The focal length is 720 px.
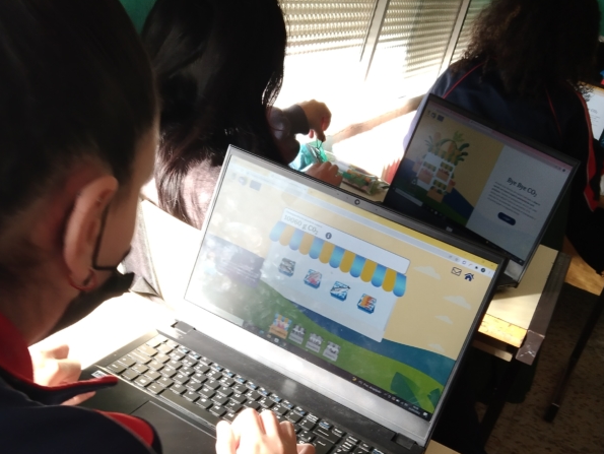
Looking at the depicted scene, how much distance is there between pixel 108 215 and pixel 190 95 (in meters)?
0.91

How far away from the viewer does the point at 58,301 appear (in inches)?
23.8

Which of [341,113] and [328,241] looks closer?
[328,241]

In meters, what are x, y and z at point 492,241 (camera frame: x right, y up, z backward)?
(0.45, -0.04, -1.74)

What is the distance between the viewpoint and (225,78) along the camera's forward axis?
142cm

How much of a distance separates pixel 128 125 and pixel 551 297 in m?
1.43

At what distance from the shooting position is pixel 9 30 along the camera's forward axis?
0.47 meters

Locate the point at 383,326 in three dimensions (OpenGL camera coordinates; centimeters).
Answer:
(12, -14, -104)

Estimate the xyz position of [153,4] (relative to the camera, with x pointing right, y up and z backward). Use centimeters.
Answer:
(-29, 43, -143)

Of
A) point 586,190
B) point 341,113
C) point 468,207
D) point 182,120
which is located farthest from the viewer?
point 341,113

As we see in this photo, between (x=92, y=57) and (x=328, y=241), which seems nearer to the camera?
(x=92, y=57)

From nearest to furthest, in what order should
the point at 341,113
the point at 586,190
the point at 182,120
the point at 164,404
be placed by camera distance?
the point at 164,404 < the point at 182,120 < the point at 586,190 < the point at 341,113

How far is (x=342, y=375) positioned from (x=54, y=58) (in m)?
0.70

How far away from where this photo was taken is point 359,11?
287 cm

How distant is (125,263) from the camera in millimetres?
1289

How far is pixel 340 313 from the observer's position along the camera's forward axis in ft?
3.49

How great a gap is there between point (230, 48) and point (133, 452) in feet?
3.47

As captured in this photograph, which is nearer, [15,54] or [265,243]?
[15,54]

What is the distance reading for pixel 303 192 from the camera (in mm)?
1075

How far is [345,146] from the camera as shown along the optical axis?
9.33ft

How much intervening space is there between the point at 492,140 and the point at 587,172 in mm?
645

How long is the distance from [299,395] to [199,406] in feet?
0.54

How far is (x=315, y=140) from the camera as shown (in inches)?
84.2
